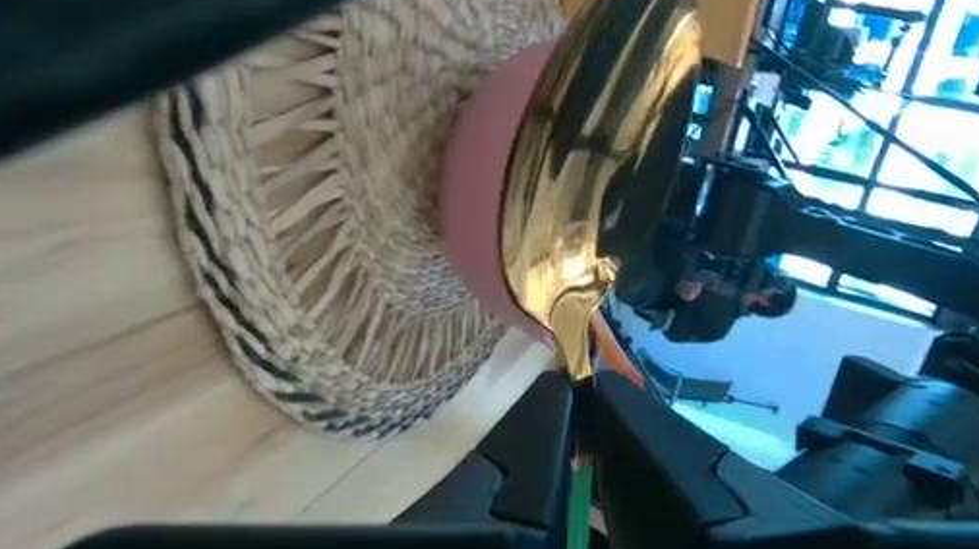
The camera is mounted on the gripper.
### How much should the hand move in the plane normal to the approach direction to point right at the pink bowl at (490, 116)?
Move the gripper 2.5 centimetres left and 3.6 centimetres up.

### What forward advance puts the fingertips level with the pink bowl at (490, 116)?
16.7 centimetres.

